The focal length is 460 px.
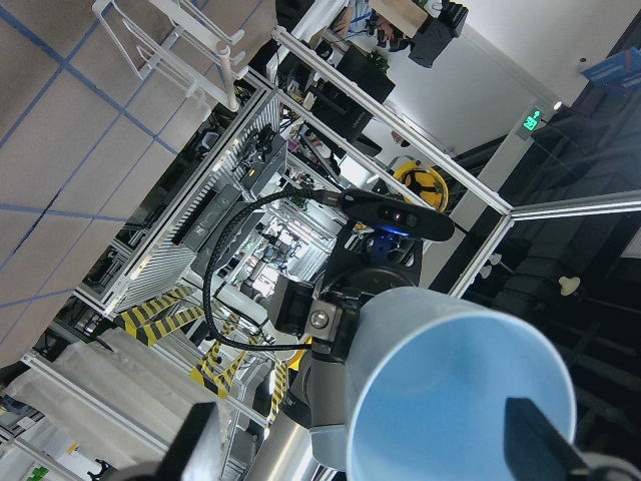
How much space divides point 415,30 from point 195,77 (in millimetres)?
1568

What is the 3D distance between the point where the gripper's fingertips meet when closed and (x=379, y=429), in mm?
80

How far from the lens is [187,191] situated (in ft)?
5.962

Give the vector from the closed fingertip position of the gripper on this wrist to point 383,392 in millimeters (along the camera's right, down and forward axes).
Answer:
(19, 21, 84)

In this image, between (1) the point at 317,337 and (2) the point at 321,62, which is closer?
(1) the point at 317,337

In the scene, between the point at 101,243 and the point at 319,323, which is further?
the point at 101,243

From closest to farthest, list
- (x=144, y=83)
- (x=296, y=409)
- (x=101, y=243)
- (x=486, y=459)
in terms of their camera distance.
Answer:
(x=486, y=459)
(x=296, y=409)
(x=144, y=83)
(x=101, y=243)

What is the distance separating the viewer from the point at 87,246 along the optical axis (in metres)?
1.191

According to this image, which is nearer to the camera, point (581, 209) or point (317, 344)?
point (317, 344)

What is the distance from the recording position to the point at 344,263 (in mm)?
347

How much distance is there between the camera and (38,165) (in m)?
0.754

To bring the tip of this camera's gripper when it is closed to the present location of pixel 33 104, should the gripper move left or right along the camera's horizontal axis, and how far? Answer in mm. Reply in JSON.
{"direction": "left", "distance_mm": 415}

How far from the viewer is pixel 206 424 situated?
0.428ft

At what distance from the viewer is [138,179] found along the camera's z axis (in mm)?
1198

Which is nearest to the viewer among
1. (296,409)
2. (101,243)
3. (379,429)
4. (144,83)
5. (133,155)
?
(379,429)

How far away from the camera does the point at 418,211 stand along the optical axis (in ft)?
1.124

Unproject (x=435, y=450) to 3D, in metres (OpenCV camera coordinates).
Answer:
(0.053, 0.099, 0.221)

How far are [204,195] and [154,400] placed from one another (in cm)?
131.4

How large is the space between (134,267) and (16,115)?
125.9 cm

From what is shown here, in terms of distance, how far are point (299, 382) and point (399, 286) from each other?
28.4 cm

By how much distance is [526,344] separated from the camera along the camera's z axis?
194 mm

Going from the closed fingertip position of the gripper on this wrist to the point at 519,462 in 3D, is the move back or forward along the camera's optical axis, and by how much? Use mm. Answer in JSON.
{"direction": "back", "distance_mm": 25}

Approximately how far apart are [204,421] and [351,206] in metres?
0.234

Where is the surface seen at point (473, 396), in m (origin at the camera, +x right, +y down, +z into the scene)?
(0.073, 0.075, 0.226)

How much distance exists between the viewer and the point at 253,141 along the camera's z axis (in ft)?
6.984

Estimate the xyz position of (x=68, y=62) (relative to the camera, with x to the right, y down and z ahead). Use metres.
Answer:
(-0.359, -0.253, 0.652)

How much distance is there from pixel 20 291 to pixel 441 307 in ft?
3.532
